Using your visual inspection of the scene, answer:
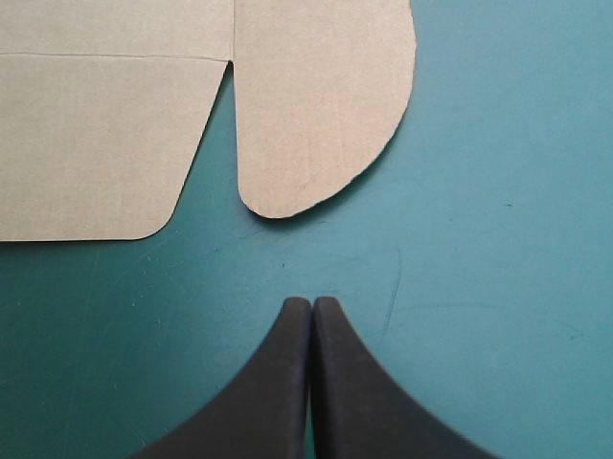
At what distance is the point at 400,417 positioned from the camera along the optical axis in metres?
0.07

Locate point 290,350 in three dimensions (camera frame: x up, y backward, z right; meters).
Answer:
(-0.028, -0.091, -0.003)

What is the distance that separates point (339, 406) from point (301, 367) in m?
0.01

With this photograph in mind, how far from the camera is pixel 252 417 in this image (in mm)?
69

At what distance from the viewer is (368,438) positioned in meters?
0.06

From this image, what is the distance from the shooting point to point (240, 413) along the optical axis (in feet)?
0.23

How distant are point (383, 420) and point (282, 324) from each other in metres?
0.04

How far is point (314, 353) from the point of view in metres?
0.10

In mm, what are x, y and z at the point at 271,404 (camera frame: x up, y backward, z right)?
(-30, -73, -5)

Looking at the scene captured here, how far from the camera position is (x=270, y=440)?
62 millimetres

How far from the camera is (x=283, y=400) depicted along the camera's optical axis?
0.243 feet

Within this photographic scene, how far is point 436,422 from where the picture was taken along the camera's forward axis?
0.07 meters

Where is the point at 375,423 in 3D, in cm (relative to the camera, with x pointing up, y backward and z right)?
(-3.1, -6.8, 1.0)

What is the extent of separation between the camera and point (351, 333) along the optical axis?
0.322ft

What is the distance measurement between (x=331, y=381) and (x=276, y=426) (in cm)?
1.7

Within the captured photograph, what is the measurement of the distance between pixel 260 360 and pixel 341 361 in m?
0.01
